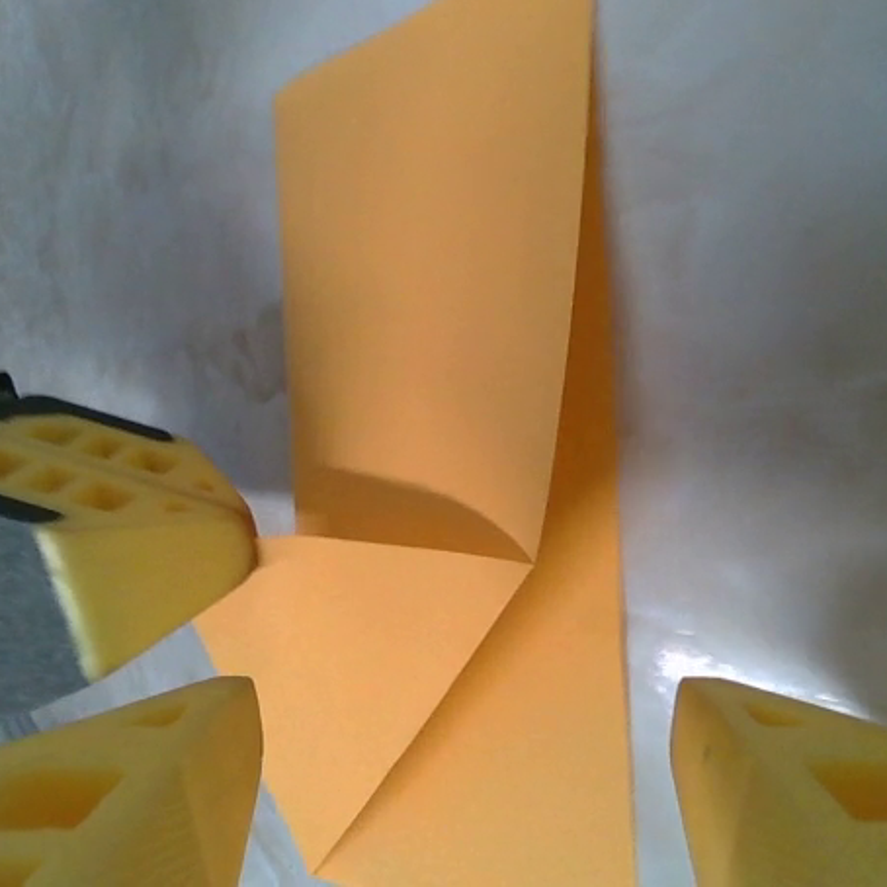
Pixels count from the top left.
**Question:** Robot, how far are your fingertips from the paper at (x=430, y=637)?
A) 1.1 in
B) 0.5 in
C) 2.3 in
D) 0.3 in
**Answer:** C) 2.3 in

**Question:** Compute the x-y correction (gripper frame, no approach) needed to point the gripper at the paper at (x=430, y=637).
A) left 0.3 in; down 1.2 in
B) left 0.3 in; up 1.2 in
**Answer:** A) left 0.3 in; down 1.2 in

